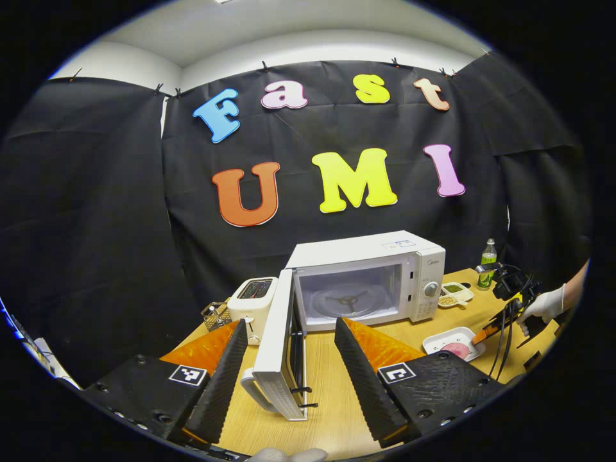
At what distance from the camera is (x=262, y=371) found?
15.2 centimetres

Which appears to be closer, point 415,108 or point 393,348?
point 393,348

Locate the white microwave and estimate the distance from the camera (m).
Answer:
[364, 279], 0.644 m

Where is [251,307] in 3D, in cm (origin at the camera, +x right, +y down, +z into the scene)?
(-13.1, 20.7, 44.3)

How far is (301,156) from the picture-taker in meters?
0.831

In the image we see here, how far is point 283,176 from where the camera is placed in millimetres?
835

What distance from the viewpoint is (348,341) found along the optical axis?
108 millimetres

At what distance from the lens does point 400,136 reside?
0.805m

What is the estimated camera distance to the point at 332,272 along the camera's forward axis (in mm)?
453

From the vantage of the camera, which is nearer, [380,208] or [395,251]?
[395,251]

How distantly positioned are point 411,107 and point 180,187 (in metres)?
1.216

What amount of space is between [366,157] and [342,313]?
71.5cm

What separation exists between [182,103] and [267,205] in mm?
823

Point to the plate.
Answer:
(454, 342)

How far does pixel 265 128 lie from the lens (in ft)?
2.655

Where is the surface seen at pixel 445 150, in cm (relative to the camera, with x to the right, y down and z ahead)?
(69.0, -45.2, 77.5)

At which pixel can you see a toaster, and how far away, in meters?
(253,298), 0.480 meters

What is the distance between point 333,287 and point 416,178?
658 mm

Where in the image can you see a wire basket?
(213, 314)

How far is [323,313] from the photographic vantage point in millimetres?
555

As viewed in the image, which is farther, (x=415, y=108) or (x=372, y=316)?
(x=415, y=108)
